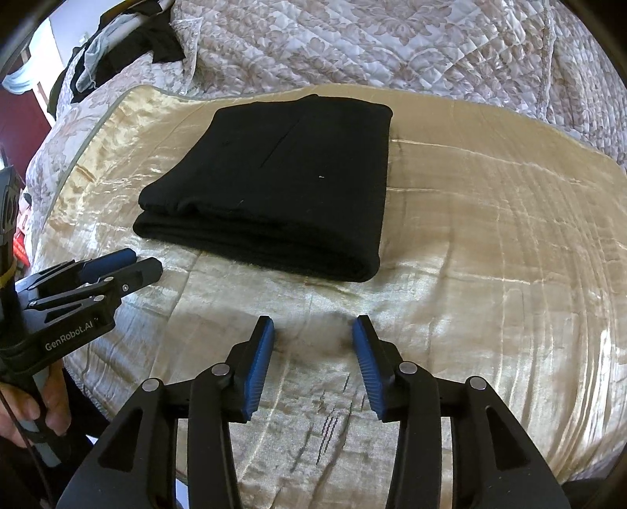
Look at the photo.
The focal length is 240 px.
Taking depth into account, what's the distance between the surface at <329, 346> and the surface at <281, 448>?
Estimated: 59 millimetres.
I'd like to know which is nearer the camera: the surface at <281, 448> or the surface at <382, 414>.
That would be the surface at <382, 414>.
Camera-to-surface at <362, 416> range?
95 millimetres.
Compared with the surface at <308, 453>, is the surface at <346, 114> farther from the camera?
yes
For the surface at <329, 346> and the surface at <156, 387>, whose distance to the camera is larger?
The surface at <329, 346>.
